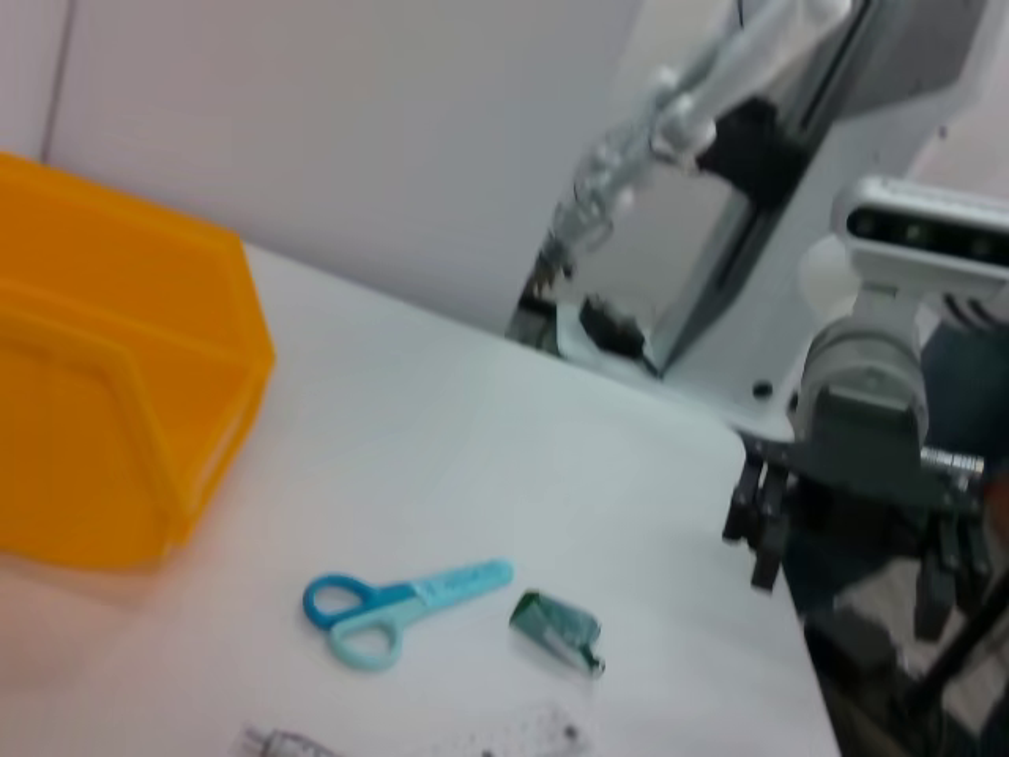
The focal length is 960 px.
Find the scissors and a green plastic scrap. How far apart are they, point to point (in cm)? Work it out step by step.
Scissors: pixel (394, 606), depth ~ 44.3 cm
Green plastic scrap: pixel (558, 626), depth ~ 46.1 cm
Gap across the image ~ 7.8 cm
Depth gap = 46.1 - 44.3 = 1.8 cm
Distance = sqrt(gap across the image**2 + depth gap**2) = sqrt(7.8**2 + 1.8**2) = 8.0 cm
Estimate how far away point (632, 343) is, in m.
2.096
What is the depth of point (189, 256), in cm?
46.1
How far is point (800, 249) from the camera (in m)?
1.953
